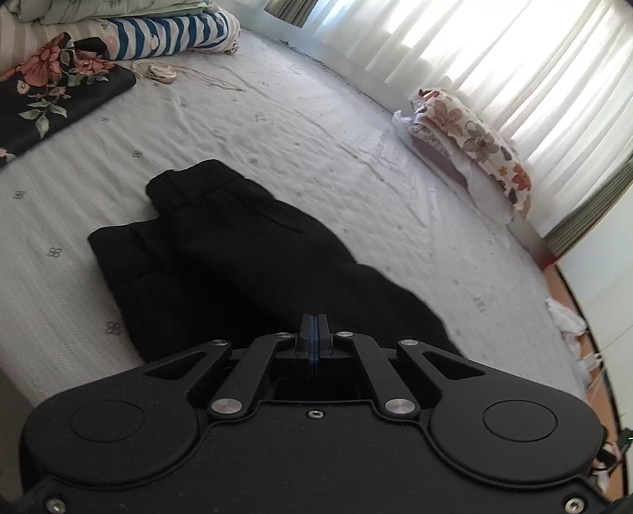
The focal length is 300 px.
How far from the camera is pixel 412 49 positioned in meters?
1.274

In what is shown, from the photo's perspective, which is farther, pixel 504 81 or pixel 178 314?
pixel 504 81

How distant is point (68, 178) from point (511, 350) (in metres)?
0.806

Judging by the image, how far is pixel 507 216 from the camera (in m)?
1.149

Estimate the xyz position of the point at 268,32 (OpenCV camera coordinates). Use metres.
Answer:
(-0.281, -1.257, 1.384)

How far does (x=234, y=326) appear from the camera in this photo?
20.0 centimetres

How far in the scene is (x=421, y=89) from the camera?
133.5cm

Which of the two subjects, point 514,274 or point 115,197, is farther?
point 514,274

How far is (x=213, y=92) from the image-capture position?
0.495m

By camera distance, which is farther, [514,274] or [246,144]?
[514,274]

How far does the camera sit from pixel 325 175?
505 millimetres

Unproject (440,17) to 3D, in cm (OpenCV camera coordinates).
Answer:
(66.7, -122.0, 111.5)

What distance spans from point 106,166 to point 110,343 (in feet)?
0.629

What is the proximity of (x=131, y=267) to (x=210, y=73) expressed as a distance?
555 mm

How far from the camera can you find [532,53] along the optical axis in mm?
1018

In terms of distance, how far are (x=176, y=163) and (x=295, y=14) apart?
1473mm

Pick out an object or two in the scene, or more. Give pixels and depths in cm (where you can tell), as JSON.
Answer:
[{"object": "pale bed sheet", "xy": [317, 131], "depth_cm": 63.8}, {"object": "black pants", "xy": [237, 257]}]

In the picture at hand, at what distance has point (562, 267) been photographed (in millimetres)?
1345
